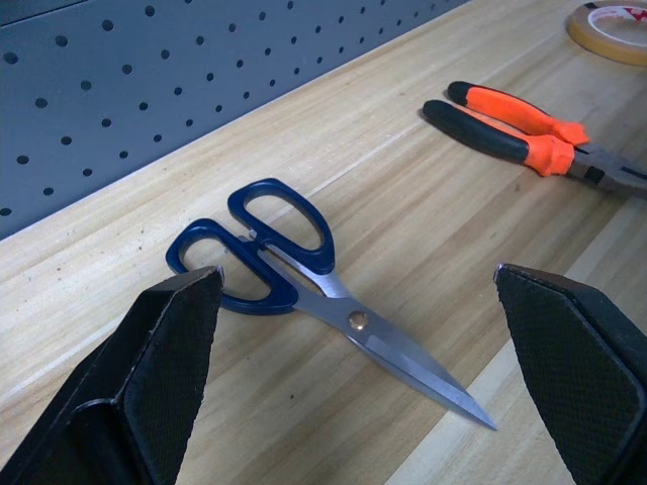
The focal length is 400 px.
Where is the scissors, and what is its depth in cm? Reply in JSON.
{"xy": [376, 337], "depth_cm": 18.2}
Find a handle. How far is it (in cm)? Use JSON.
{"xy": [317, 260], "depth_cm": 20.9}
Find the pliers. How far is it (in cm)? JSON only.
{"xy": [556, 147], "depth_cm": 24.2}
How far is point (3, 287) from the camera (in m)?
0.211
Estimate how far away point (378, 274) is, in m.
0.207
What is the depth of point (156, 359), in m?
0.067
